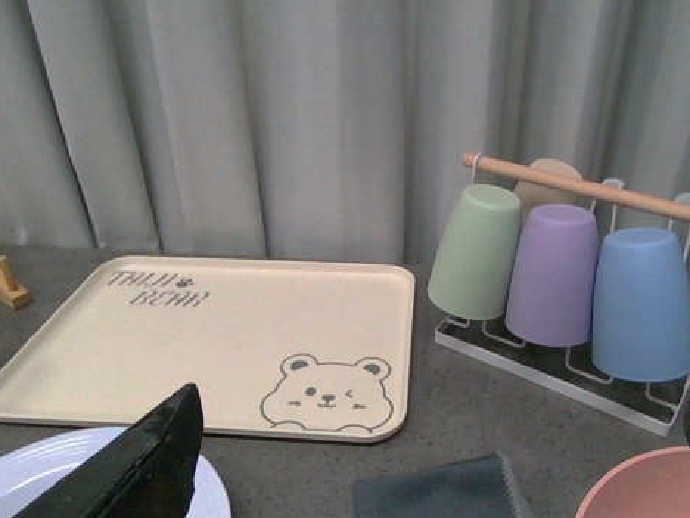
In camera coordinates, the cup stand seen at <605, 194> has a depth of 47.6 centimeters.
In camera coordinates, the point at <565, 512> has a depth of 41.3 centimeters.
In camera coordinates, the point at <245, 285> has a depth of 70.6 centimeters.
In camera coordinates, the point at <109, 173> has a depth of 71.9 centimeters.
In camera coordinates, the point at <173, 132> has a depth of 68.1 centimeters.
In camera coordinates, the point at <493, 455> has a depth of 44.1 centimeters.
